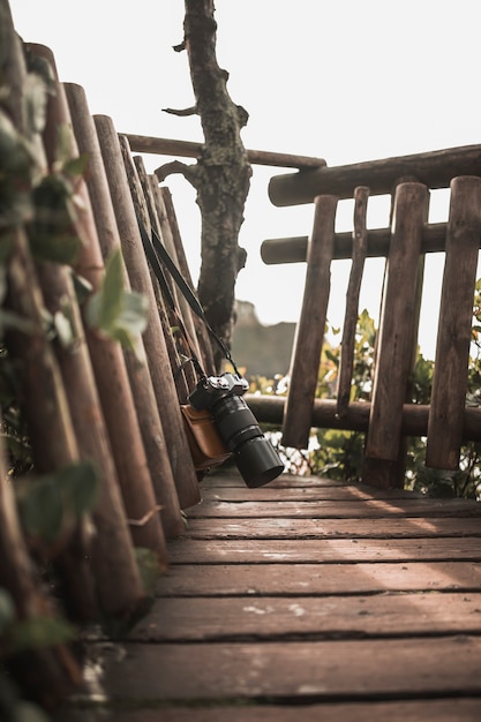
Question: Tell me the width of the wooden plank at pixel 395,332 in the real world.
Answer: 8 cm

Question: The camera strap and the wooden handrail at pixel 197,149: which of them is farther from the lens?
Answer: the wooden handrail

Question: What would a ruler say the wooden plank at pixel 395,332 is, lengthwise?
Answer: 77 cm

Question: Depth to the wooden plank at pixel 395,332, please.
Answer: 253 cm

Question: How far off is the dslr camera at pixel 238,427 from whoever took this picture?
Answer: 204 cm

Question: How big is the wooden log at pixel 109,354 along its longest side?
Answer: 87 cm

